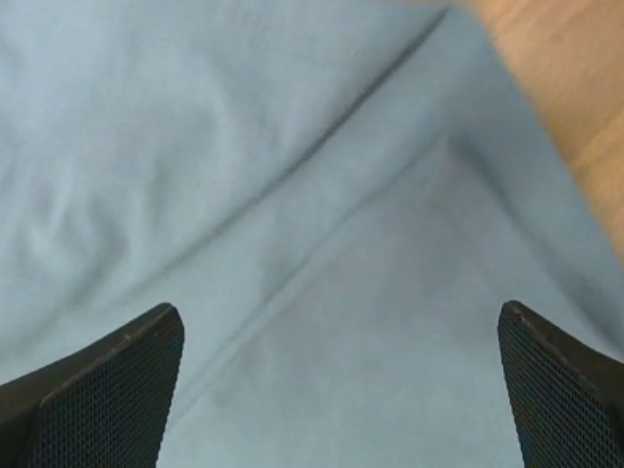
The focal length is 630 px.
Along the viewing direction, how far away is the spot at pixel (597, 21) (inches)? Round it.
7 inches

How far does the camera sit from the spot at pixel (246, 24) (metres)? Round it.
0.22 metres

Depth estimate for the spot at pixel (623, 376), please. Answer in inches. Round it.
4 inches

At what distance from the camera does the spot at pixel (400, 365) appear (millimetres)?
224 millimetres

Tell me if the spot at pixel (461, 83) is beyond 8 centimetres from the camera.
Yes

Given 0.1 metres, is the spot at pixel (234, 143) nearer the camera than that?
No

